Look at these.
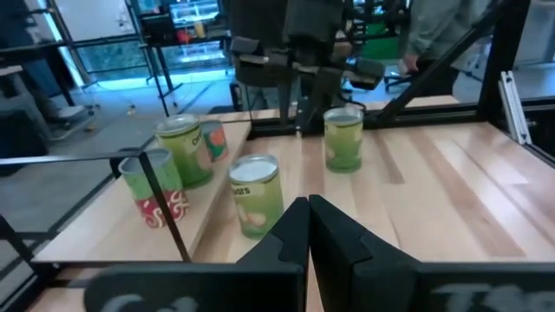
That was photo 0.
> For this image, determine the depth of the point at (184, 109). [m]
Roughly 3.26 meters.
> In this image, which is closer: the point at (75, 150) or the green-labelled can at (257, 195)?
The green-labelled can at (257, 195).
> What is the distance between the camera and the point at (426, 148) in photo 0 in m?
Roughly 0.55 meters.
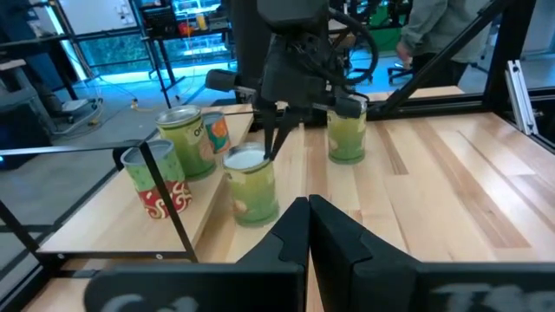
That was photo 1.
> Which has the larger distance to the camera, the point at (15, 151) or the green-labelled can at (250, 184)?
The green-labelled can at (250, 184).
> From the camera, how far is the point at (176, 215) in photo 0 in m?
Roughly 0.37 meters.
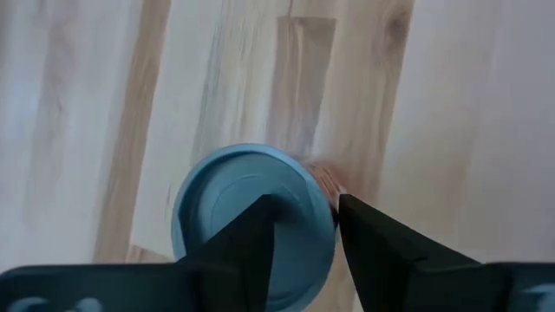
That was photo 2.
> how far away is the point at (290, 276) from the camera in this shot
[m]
Roughly 0.11 meters.
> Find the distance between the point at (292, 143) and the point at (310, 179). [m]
Roughly 0.09 meters.
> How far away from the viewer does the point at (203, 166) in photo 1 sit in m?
Roughly 0.43 meters.
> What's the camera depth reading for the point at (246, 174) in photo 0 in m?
Roughly 0.34 meters.
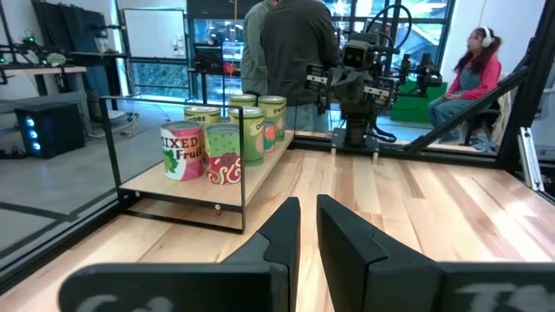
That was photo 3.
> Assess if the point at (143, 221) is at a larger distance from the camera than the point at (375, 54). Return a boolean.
False
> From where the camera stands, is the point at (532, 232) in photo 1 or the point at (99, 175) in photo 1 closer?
The point at (532, 232) in photo 1.
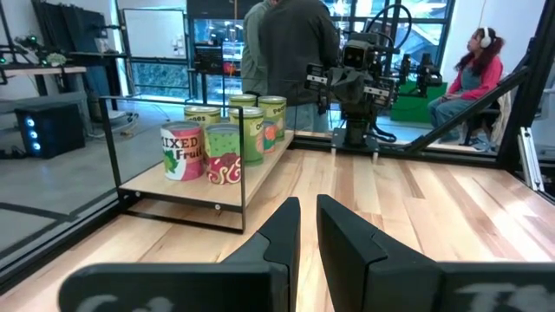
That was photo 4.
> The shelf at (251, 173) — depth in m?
Roughly 0.49 meters.
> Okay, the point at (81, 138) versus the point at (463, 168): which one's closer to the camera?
The point at (463, 168).
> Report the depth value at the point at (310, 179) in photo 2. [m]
Roughly 0.10 meters.
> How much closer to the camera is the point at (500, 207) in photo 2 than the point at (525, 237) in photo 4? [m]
0.27 meters.
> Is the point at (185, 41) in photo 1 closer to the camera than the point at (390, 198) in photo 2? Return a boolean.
False
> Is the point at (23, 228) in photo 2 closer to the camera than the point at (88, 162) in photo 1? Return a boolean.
True
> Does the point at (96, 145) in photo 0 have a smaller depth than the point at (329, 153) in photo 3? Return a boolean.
False
